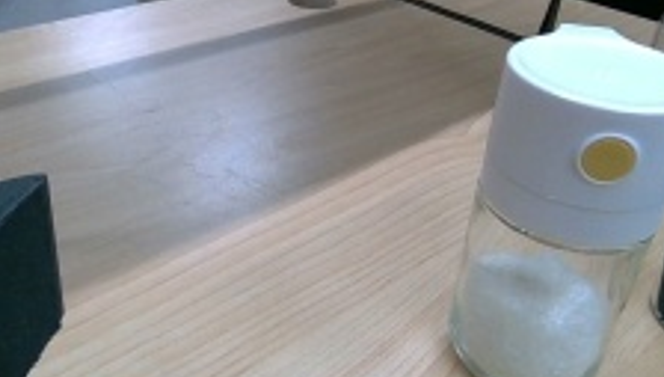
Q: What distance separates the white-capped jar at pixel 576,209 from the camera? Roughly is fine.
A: 0.21 m
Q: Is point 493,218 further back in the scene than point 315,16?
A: no
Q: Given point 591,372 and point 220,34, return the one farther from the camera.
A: point 220,34
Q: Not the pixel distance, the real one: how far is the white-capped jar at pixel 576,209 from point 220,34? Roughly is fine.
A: 0.47 m
